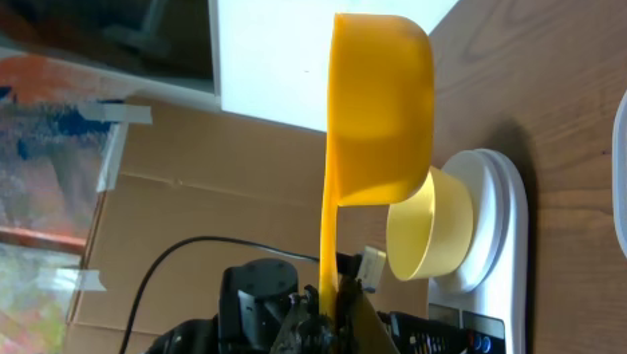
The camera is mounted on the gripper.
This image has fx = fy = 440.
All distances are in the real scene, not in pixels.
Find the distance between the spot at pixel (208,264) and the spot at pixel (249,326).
It's about 79.3cm.
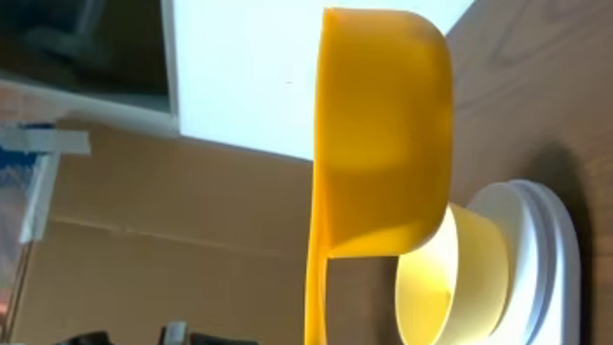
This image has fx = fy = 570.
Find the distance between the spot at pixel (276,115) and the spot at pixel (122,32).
It's about 44.4cm.
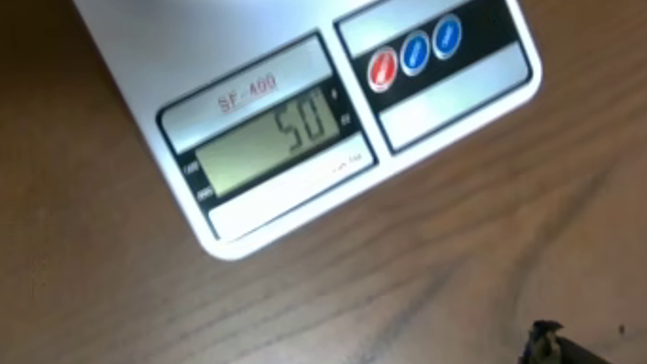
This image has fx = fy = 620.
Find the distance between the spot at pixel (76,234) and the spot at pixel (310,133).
It's about 9.5cm.
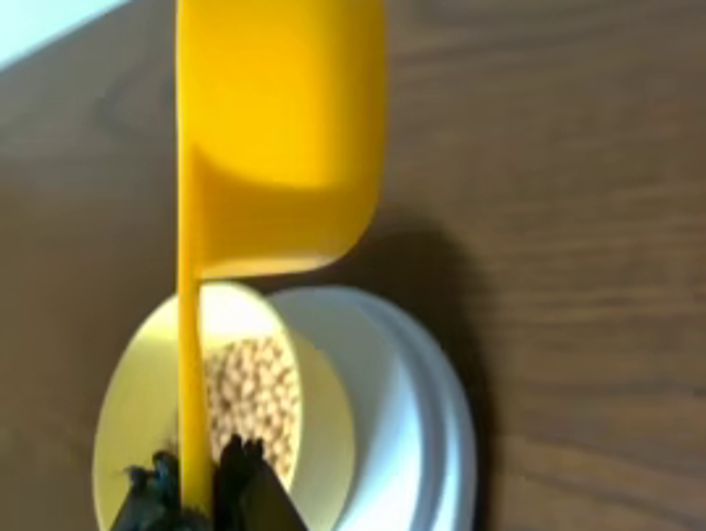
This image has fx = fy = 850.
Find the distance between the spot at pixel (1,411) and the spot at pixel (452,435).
It's about 38.6cm.
